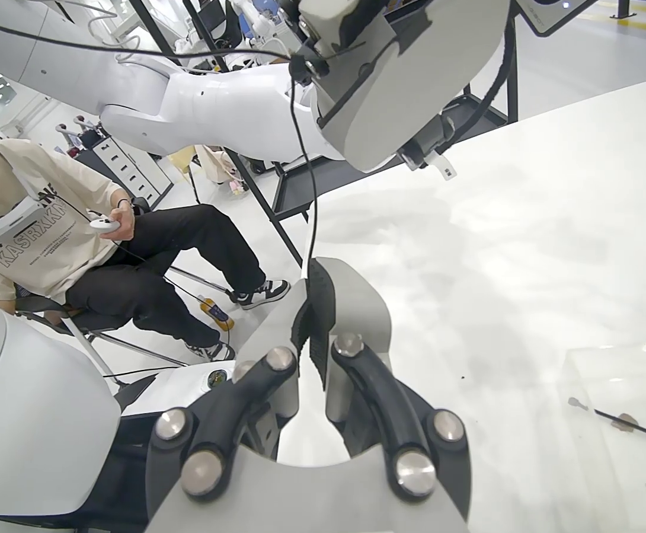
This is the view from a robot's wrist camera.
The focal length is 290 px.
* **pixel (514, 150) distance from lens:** 37 cm
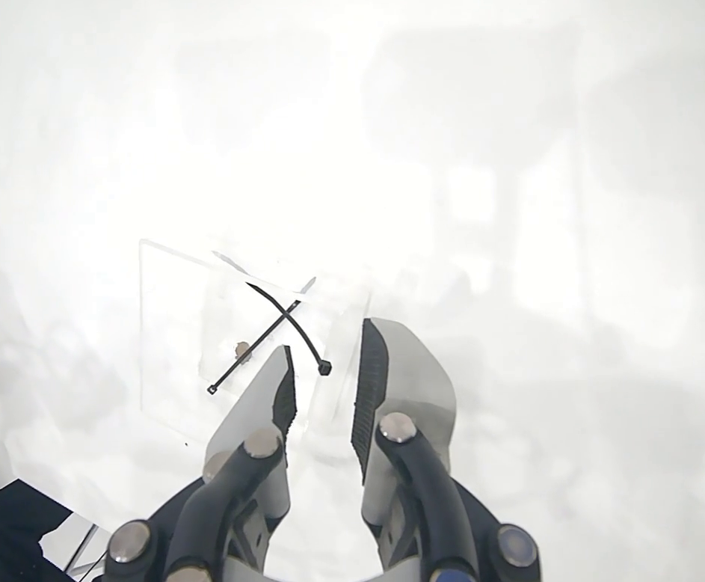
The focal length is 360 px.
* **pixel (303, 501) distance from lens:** 21 cm
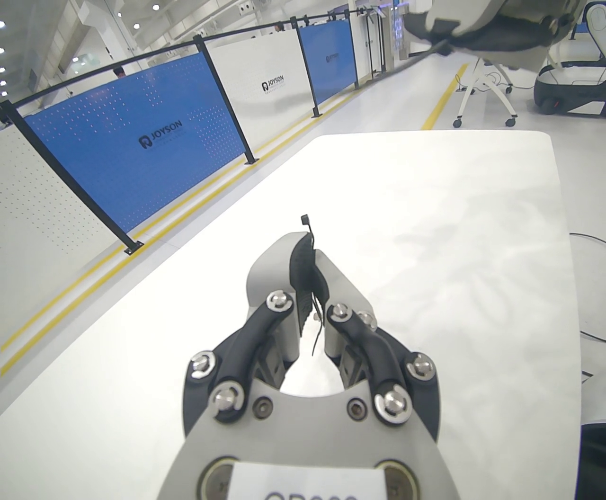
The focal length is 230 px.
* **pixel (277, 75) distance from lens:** 249 cm
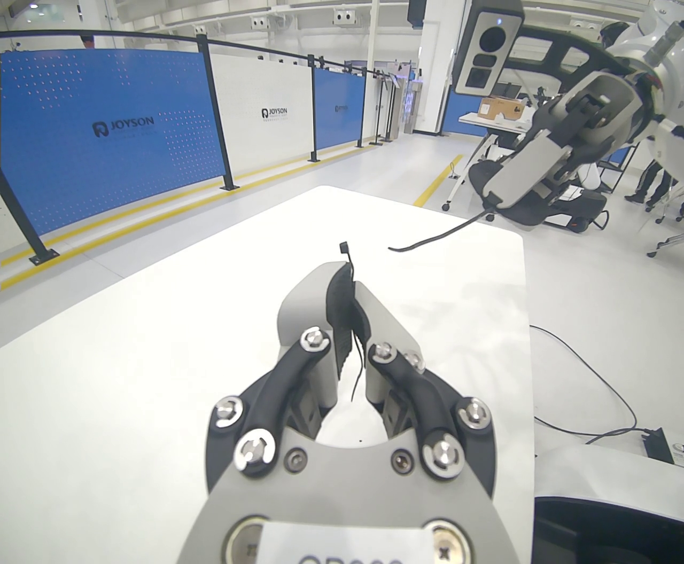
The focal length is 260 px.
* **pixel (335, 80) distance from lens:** 316 cm
